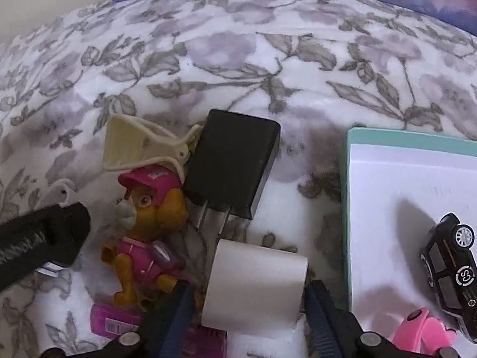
estimated width of the black charger near 233,158	1.6 in
